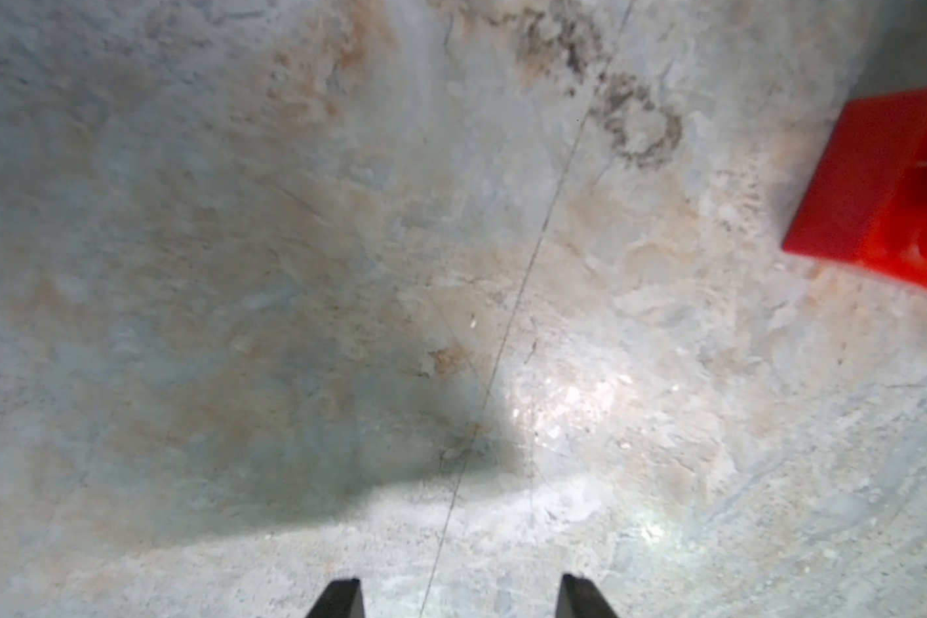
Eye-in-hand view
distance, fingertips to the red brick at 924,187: 12.2 centimetres.
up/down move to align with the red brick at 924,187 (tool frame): Up by 7.6 centimetres.
